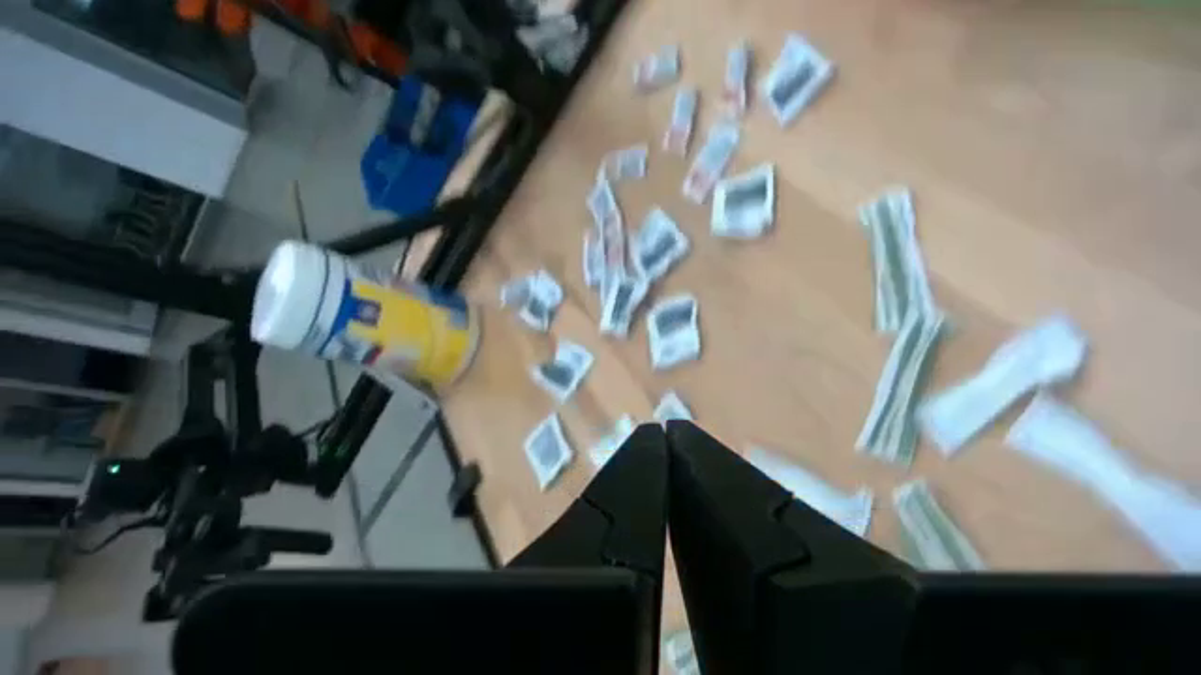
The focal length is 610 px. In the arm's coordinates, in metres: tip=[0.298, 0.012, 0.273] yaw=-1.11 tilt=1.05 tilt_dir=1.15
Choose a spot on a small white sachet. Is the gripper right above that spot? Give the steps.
Small white sachet: pixel (1036, 359)
Spot straight below the gripper: (1065, 528)
Gap right in the picture ≈ 0.007 m (as if seen from straight overhead; perspective puts the point's pixel left of the landing spot)
Gap up in the picture ≈ 0.080 m
Picture right, in the arm's axes = (cos(yaw), sin(yaw)) = (cos(-1.11), sin(-1.11)) = (0.445, -0.896)
Picture up, in the arm's axes = (-sin(yaw), cos(yaw)) = (0.896, 0.445)
Move = gap right · picture right + gap up · picture up = 0.007 · (0.445, -0.896) + 0.080 · (0.896, 0.445) = (0.075, 0.029) m
New position = tip + move = (0.298, 0.012) + (0.075, 0.029) = (0.373, 0.041) m
Length of the move = √(0.075² + 0.029²) = 0.080 m
Lined up (within 0.02 m)? 0.080 ≥ 0.02, so no
